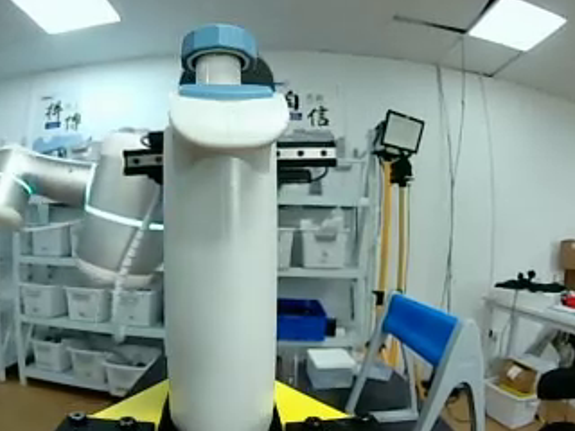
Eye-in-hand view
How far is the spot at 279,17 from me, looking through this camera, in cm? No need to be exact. About 240 cm.
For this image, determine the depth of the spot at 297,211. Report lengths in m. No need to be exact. The spot at 297,211 sits about 2.59 m away.
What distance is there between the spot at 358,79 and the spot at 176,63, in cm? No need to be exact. I'd say 145 cm.
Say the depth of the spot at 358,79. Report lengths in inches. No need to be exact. Close to 113 in.
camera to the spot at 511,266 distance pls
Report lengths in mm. Its depth is about 2859 mm.
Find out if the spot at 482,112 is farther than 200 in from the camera no
